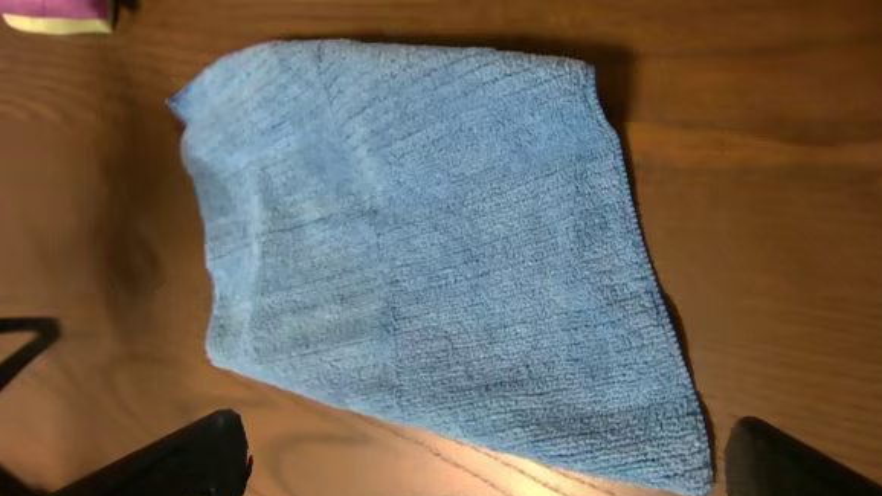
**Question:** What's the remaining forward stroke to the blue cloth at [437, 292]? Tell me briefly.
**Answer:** 17.1 cm forward.

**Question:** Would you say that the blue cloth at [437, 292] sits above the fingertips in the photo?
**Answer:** Yes.

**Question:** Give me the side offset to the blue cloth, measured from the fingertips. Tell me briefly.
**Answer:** About 2.6 cm left, I think.

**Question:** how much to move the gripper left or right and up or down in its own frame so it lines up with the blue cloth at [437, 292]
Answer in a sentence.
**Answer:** Move 2.6 cm left and 5.2 cm down.

